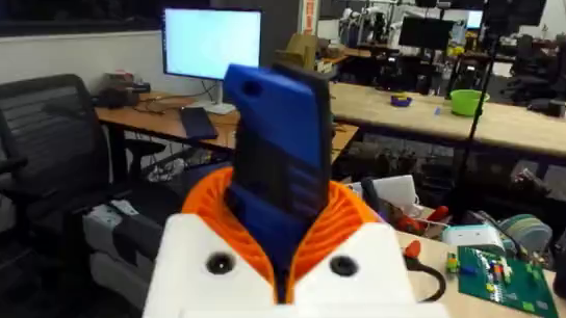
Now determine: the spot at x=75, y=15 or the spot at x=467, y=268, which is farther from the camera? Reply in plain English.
The spot at x=75, y=15, it's more distant.
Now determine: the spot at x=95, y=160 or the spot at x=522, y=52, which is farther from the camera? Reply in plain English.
The spot at x=522, y=52, it's more distant.
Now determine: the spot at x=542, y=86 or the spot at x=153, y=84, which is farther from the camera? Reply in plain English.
The spot at x=542, y=86, it's more distant.
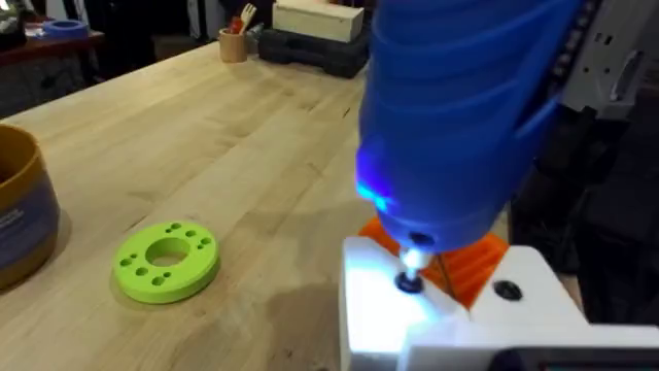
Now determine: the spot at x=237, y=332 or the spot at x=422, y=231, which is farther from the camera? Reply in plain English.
The spot at x=237, y=332, it's more distant.
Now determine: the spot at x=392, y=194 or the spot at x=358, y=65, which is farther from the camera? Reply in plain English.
The spot at x=358, y=65, it's more distant.
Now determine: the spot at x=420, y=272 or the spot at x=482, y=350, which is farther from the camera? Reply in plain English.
The spot at x=420, y=272, it's more distant.
